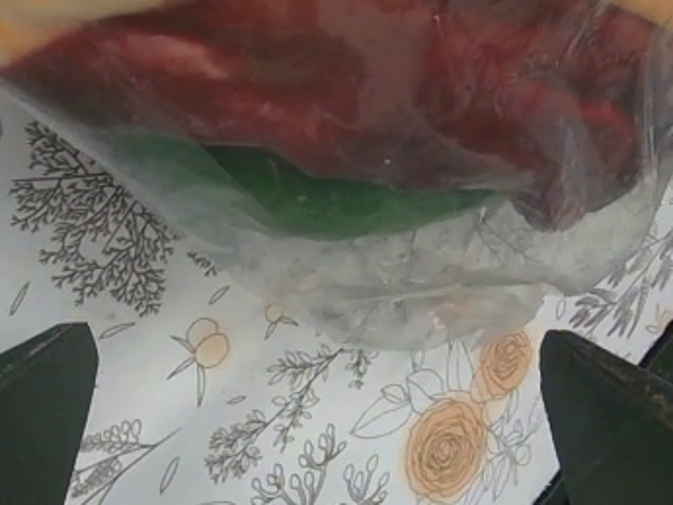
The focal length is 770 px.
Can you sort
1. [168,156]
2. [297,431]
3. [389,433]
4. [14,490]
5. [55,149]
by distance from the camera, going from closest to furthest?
[14,490], [168,156], [55,149], [297,431], [389,433]

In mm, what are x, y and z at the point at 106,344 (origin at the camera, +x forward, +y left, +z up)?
(203, 61, -24)

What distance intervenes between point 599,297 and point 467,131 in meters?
0.188

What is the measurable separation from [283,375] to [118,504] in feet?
0.198

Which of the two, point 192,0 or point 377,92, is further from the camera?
point 377,92

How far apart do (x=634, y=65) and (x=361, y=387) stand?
0.436ft

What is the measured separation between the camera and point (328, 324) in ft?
0.795

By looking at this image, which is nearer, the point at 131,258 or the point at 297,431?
the point at 131,258

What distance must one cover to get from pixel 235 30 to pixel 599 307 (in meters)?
0.243

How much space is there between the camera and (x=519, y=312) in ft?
0.956

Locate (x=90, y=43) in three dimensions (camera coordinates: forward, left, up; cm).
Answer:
(11.5, 3.7, 3.2)

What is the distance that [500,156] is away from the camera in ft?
0.547

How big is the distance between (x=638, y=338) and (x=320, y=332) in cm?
16.9

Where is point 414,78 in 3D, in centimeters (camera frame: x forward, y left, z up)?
(14.1, -1.4, 3.2)

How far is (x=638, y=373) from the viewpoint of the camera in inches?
4.66

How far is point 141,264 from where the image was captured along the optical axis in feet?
0.676

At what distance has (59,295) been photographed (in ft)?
0.638

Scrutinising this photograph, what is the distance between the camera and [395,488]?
0.265 meters

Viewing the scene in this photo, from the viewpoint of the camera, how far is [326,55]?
0.130 meters

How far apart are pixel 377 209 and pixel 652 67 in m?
0.070

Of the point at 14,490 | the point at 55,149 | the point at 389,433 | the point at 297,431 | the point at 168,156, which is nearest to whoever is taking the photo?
the point at 14,490

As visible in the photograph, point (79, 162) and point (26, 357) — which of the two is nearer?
point (26, 357)

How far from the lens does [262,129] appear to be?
135mm
